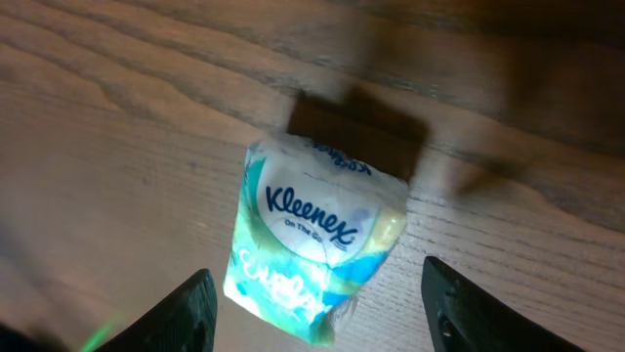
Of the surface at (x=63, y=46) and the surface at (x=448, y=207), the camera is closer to the surface at (x=448, y=207).
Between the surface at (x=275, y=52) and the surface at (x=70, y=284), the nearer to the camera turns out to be the surface at (x=275, y=52).
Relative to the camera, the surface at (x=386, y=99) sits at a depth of 9.9 cm.
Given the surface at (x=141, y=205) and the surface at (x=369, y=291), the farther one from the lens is the surface at (x=141, y=205).
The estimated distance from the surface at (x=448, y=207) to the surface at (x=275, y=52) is 7.8 cm.
